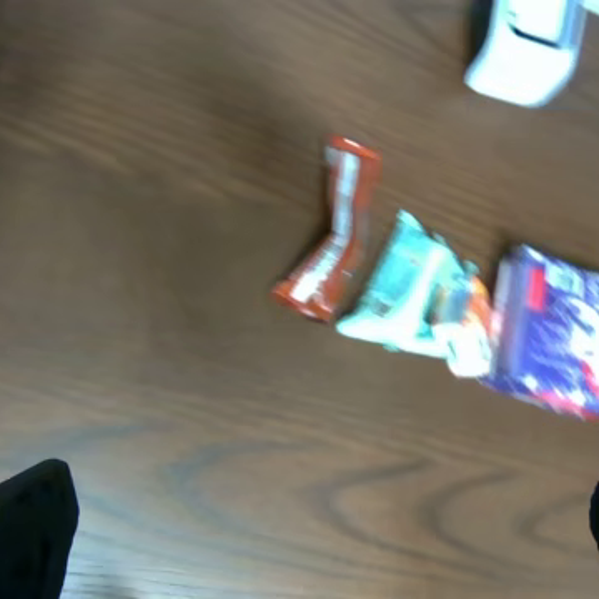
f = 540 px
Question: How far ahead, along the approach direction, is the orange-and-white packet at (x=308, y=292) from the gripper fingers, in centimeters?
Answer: 31.6 centimetres in the pointing direction.

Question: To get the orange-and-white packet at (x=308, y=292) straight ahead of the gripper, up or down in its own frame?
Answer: In the gripper frame, the vertical direction toward the orange-and-white packet at (x=308, y=292) is down.

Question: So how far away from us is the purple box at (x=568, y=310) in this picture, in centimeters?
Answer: About 45.7 centimetres.

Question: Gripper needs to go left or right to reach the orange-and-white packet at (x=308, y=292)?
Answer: Left, no doubt.

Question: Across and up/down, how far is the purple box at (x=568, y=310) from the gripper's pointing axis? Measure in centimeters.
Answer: In the gripper's frame, pointing the fingers straight at the purple box at (x=568, y=310) calls for a shift of 19.8 centimetres to the right and 13.6 centimetres down.

